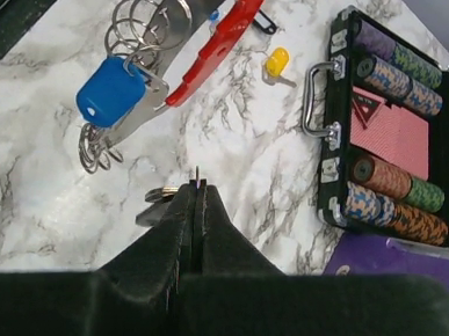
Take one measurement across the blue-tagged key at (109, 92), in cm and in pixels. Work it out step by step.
Actual span ≈ 2.1 cm
Edges: (93, 75), (128, 111)
Apparent span = √((128 − 93)² + (111 − 75)²) = 50 px
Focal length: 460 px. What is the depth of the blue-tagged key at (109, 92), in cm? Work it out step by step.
Distance = focal length × actual span / apparent span = 460 × 2.1 / 50 = 19.3 cm
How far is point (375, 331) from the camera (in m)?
0.031
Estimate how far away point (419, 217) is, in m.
0.566
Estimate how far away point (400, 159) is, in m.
0.600
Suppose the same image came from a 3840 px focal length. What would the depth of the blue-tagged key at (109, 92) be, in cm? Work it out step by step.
Distance = focal length × actual span / apparent span = 3840 × 2.1 / 50 = 161.3 cm
